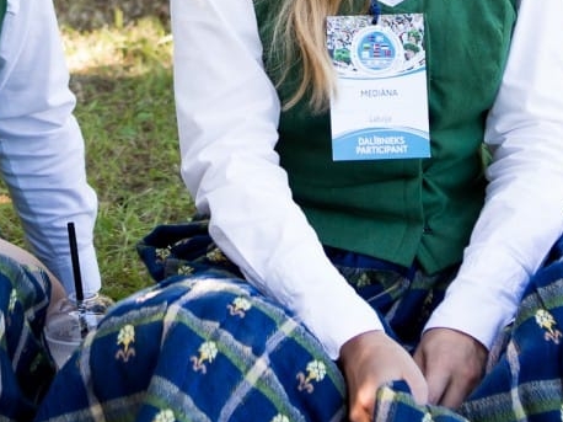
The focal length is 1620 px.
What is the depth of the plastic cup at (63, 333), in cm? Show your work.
Opposite edges: (49, 313), (62, 366)
True span ~ 8.3 cm
Span in pixels = sqrt((62 - 49)**2 + (366 - 313)**2) = 55 px
Distance = focal length * true span / span in pixels = 1620 * 8.3 / 55 = 244.5 cm
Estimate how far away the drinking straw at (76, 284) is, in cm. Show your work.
Opposite edges: (70, 222), (82, 335)
True span ~ 20.2 cm
Span in pixels = sqrt((82 - 70)**2 + (335 - 222)**2) = 114 px
Distance = focal length * true span / span in pixels = 1620 * 20.2 / 114 = 287.1 cm
